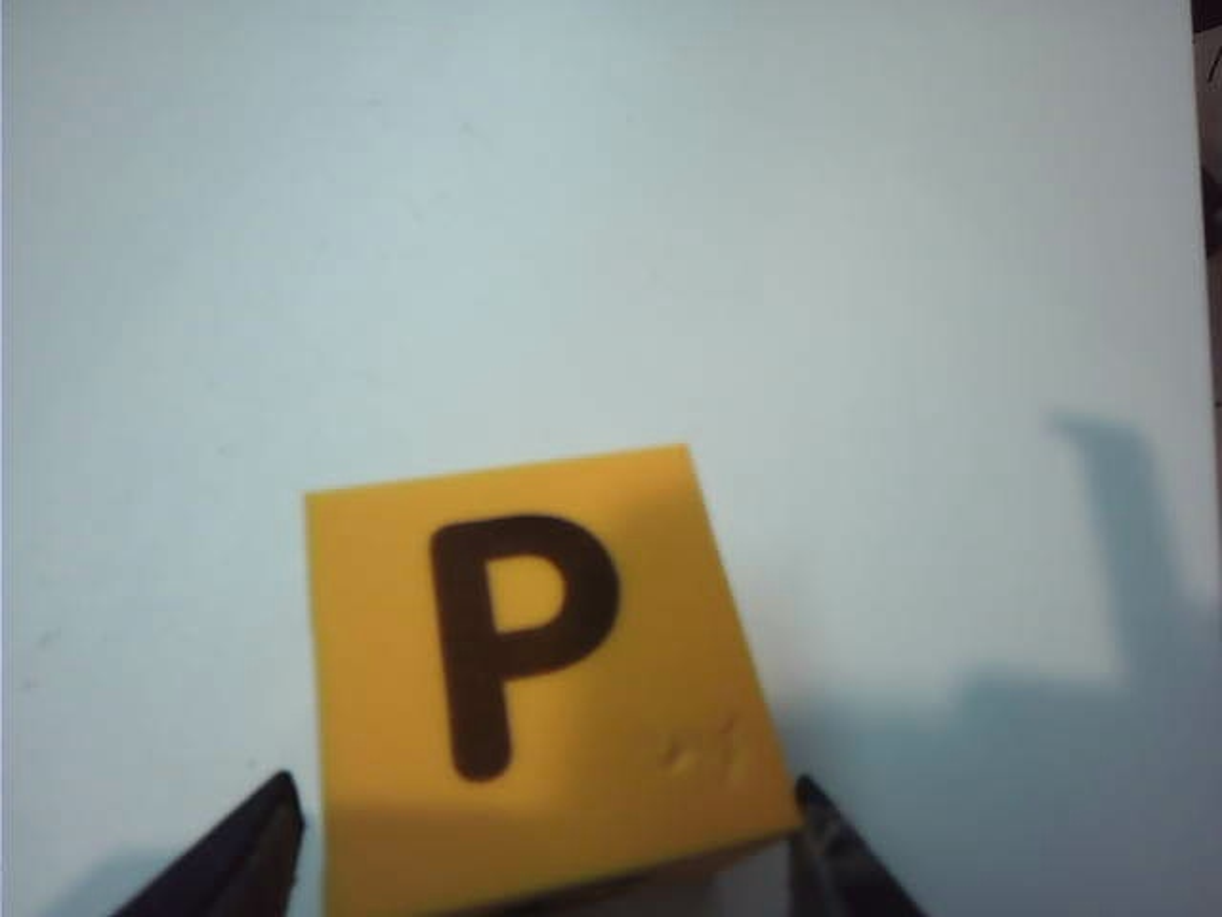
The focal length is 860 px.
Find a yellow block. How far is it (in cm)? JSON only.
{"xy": [545, 715], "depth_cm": 9.5}
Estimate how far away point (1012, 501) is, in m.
0.177
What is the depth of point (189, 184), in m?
0.196
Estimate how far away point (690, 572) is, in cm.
10.7
